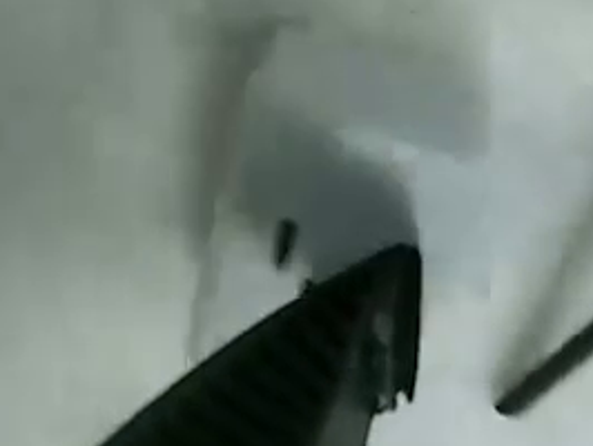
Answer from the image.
Q: Please compute the straight-line distance between the spot at pixel (224, 293) and the spot at pixel (221, 391). I need it in cm.
A: ~5.2 cm
Q: what depth is the spot at pixel (41, 255) at
I need it in cm.
A: ~16.2 cm
Q: What is the direct line distance between the spot at pixel (41, 255) and the spot at pixel (94, 393) in cm?
A: ~2.7 cm
Q: How far back from the lens is the spot at pixel (241, 161) in cm?
A: ~14.2 cm
Q: What distance is there between the spot at pixel (547, 440) and the spot at pixel (241, 161) in cm?
A: ~6.7 cm
Q: Give me the depth of the spot at pixel (224, 293). I need it in cm.
A: ~15.6 cm
